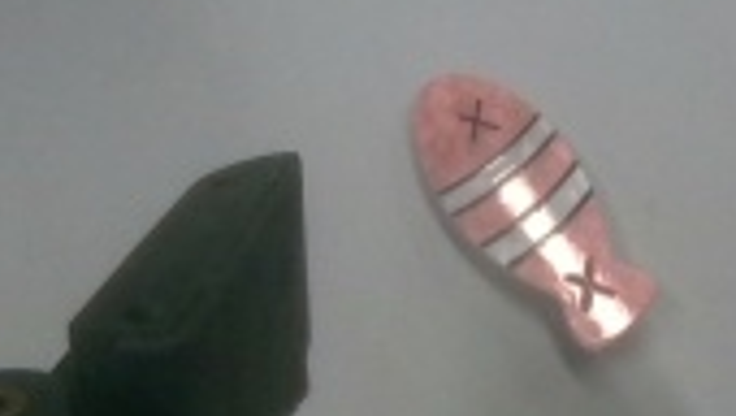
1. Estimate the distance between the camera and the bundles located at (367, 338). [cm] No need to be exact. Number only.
Bundles not found.
2. What's the distance from my viewpoint to the pink fish located at (530, 210) (cm)? No need to be exact. Number only.
16
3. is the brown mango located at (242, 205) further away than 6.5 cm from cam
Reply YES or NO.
Can't see any brown mango.
